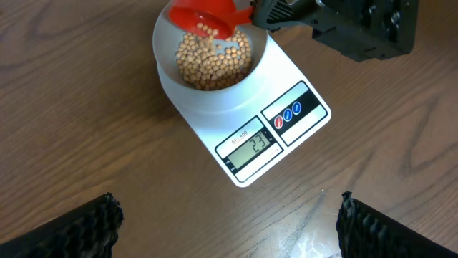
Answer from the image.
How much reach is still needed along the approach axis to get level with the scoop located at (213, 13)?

About 14.9 cm

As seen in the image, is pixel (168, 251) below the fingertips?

Yes

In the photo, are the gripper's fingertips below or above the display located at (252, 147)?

Below

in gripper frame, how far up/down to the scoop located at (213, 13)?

7.4 cm up

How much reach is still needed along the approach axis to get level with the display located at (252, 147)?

About 17.5 cm

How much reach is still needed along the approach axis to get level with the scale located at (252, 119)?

About 19.3 cm

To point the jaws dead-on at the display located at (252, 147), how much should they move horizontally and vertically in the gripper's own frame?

2.6 cm right; 7.4 cm down

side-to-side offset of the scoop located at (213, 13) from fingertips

1.4 cm left

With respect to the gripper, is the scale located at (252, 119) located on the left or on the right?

Right

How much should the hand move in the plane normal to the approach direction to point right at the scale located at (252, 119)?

2.7 cm right; 4.3 cm down

